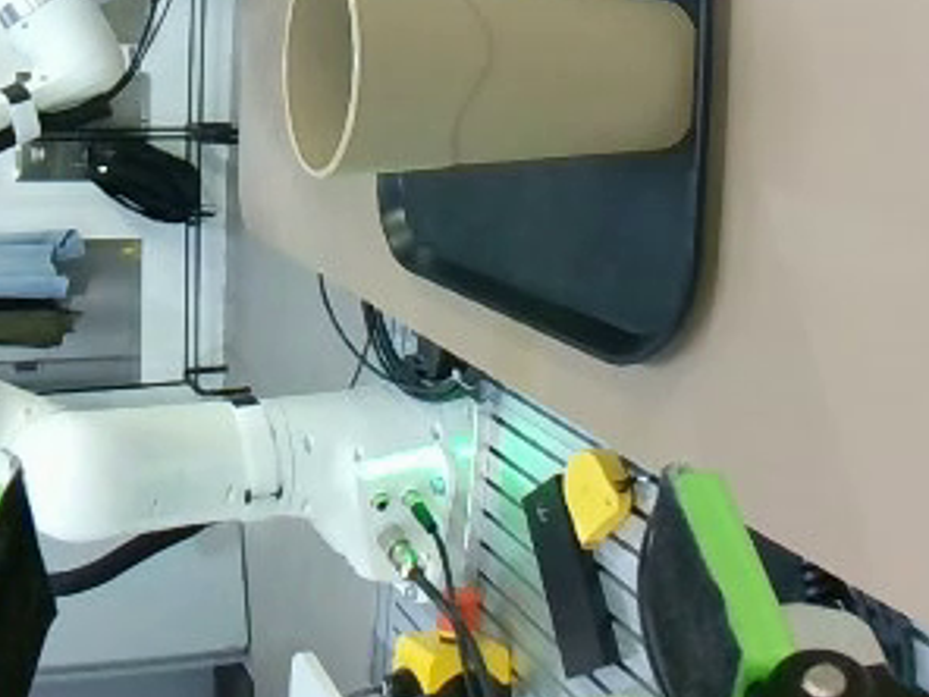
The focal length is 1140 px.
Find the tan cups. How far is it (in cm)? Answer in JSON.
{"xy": [491, 61], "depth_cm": 41.1}
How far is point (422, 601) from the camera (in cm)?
99.2
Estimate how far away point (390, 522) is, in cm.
95.9
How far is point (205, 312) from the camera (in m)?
4.27
